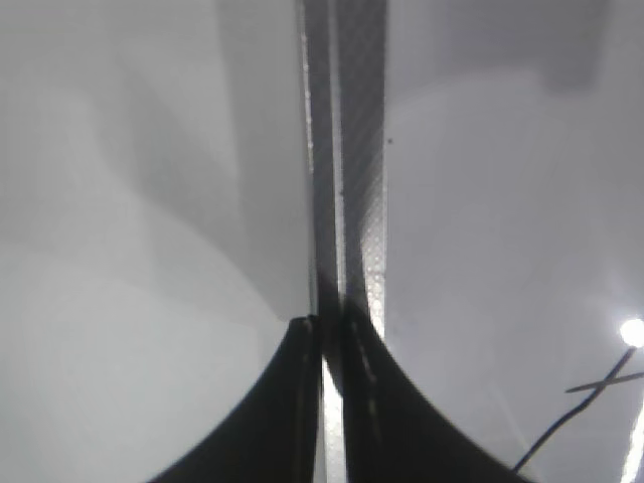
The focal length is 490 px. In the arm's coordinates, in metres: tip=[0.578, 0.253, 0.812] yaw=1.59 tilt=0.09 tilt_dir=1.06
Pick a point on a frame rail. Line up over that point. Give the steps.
Frame rail: at (347, 150)
Spot straight below the gripper: (330, 347)
Offset right in the image ≈ 0.002 m
Offset up in the image ≈ 0.053 m
Image right, in the arm's axes = (cos(yaw), sin(yaw)) = (cos(1.59), sin(1.59)) = (-0.019, 1.000)
Image up, in the arm's axes = (-sin(yaw), cos(yaw)) = (-1.000, -0.019)
Move = offset right × image right + offset up × image up = 0.002 × (-0.019, 1.000) + 0.053 × (-1.000, -0.019) = (-0.053, 0.001) m
Goal = tip + move = (0.578, 0.253) + (-0.053, 0.001) = (0.525, 0.254) m
Distance to move = √((-0.053)² + 0.001²) = 0.053 m
Lined up already (within 0.02 m)? 0.053 ≥ 0.02, so no
